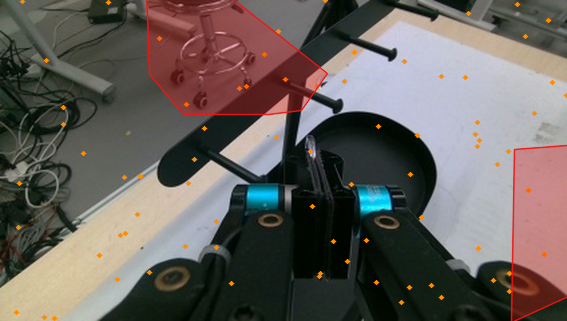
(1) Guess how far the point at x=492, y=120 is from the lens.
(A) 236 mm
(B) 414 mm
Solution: (B) 414 mm
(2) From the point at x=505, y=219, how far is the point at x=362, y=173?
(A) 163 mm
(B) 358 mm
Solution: (A) 163 mm
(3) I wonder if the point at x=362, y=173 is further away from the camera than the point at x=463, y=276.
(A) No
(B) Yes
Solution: (B) Yes
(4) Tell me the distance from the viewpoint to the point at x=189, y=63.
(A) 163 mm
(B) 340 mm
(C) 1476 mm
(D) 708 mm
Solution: (C) 1476 mm
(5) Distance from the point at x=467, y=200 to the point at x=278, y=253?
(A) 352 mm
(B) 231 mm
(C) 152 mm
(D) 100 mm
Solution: (A) 352 mm
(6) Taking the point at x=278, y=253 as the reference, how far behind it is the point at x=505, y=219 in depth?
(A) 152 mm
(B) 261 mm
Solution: (B) 261 mm
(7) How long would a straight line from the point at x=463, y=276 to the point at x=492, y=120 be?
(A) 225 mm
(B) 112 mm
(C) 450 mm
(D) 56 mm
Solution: (C) 450 mm
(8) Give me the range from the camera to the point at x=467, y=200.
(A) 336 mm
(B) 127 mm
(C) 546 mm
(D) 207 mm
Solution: (A) 336 mm
